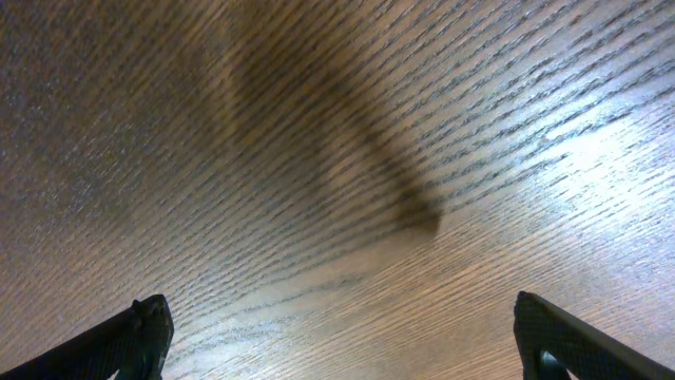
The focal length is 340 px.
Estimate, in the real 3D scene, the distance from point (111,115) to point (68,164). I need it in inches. approx. 1.0 in
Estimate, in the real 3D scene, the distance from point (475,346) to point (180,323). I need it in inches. approx. 5.0 in
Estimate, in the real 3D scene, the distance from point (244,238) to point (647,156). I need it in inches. approx. 5.1 in
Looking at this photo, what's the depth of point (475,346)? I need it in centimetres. approx. 14.6 cm
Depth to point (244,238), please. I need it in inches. approx. 4.8 in
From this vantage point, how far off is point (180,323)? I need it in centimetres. approx. 14.6 cm
